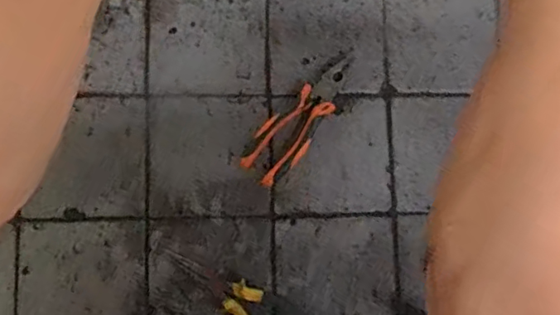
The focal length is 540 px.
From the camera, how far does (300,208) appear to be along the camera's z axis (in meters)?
0.681

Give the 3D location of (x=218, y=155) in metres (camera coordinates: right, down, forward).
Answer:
(-0.079, -0.003, 0.685)

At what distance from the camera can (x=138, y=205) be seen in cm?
67.4

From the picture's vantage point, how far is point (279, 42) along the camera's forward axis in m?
0.708

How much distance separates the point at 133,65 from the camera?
70.1cm

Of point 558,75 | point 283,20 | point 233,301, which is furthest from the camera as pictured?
point 283,20

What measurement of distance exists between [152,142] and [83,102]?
0.104 m

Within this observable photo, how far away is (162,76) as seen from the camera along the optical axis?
0.698m

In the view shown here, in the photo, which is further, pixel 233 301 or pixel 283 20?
pixel 283 20

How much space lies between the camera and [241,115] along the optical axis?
69.1 cm

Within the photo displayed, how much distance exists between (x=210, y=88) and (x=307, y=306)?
30.3 centimetres

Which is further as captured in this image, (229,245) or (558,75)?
(229,245)

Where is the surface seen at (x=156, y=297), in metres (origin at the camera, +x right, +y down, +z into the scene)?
(-0.151, 0.171, 0.656)

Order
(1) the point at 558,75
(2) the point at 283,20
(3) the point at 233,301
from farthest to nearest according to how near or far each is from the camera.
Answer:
(2) the point at 283,20, (3) the point at 233,301, (1) the point at 558,75

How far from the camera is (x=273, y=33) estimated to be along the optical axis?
2.329 feet

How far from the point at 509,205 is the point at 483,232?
0.020 metres

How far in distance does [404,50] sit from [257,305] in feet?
1.250

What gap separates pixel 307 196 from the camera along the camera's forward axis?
2.241ft

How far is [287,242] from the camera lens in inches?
26.57

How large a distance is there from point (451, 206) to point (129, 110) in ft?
1.655

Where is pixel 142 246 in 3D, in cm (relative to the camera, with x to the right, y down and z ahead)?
(-17.1, 11.0, 66.5)

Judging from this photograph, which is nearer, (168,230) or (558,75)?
(558,75)

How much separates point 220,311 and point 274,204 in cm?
14.7
